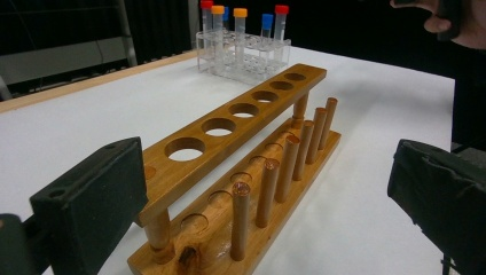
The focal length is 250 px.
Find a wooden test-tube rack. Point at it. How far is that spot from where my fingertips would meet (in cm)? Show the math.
Where the fingertips would meet: pixel (265, 152), depth: about 11.2 cm
Wooden test-tube rack: pixel (186, 248), depth: about 16.2 cm
Forward = object depth - fingertip depth = 16.2 - 11.2 = 5.0 cm
Right of the fingertips: about -4.7 cm
Down from the fingertips: about 6.6 cm
Distance = sqrt(forward^2 + right^2 + down^2) = sqrt(5.0^2 + (-4.7)^2 + 6.6^2) = 9.5 cm
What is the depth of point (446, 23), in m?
0.329
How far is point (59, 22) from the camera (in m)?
1.687
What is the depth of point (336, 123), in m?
0.345
